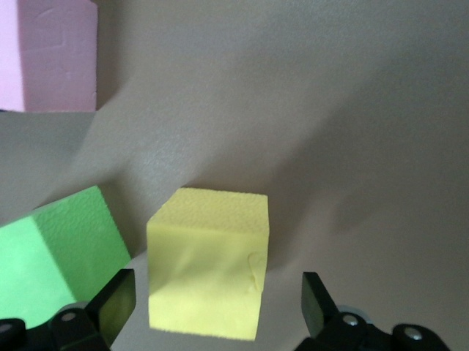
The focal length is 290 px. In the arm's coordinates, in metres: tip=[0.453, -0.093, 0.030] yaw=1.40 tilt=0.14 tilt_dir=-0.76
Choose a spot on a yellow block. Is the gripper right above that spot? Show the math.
Yellow block: pixel (207, 234)
Going straight down, the gripper lands at: (218, 285)
Error right in the image ≈ -0.001 m
Error up in the image ≈ 0.040 m
Image right, in the arm's axes = (cos(yaw), sin(yaw)) = (cos(1.40), sin(1.40)) = (0.170, 0.985)
Image up, in the arm's axes = (-sin(yaw), cos(yaw)) = (-0.985, 0.170)
Move = error right × image right + error up × image up = -0.001 × (0.170, 0.985) + 0.040 × (-0.985, 0.170) = (-0.040, 0.006) m
Goal = tip + move = (0.453, -0.093) + (-0.040, 0.006) = (0.413, -0.087) m
Length of the move = √((-0.040)² + 0.006²) = 0.040 m
Lined up (within 0.02 m)? 0.040 ≥ 0.02, so no
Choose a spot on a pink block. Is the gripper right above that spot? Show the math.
Pink block: pixel (47, 36)
Going straight down, the gripper lands at: (218, 285)
Error right in the image ≈ -0.078 m
Error up in the image ≈ 0.137 m
Image right, in the arm's axes = (cos(yaw), sin(yaw)) = (cos(1.40), sin(1.40)) = (0.170, 0.985)
Image up, in the arm's axes = (-sin(yaw), cos(yaw)) = (-0.985, 0.170)
Move = error right × image right + error up × image up = -0.078 × (0.170, 0.985) + 0.137 × (-0.985, 0.170) = (-0.148, -0.054) m
Goal = tip + move = (0.453, -0.093) + (-0.148, -0.054) = (0.305, -0.147) m
Length of the move = √((-0.148)² + (-0.054)²) = 0.158 m
Lined up (within 0.02 m)? 0.158 ≥ 0.02, so no
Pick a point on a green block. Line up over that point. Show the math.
Green block: pixel (64, 250)
Going straight down, the gripper lands at: (218, 285)
Error right in the image ≈ -0.084 m
Error up in the image ≈ 0.026 m
Image right, in the arm's axes = (cos(yaw), sin(yaw)) = (cos(1.40), sin(1.40)) = (0.170, 0.985)
Image up, in the arm's axes = (-sin(yaw), cos(yaw)) = (-0.985, 0.170)
Move = error right × image right + error up × image up = -0.084 × (0.170, 0.985) + 0.026 × (-0.985, 0.170) = (-0.040, -0.078) m
Goal = tip + move = (0.453, -0.093) + (-0.040, -0.078) = (0.413, -0.171) m
Length of the move = √((-0.040)² + (-0.078)²) = 0.088 m
Lined up before the move (within 0.02 m)? 0.088 ≥ 0.02, so no
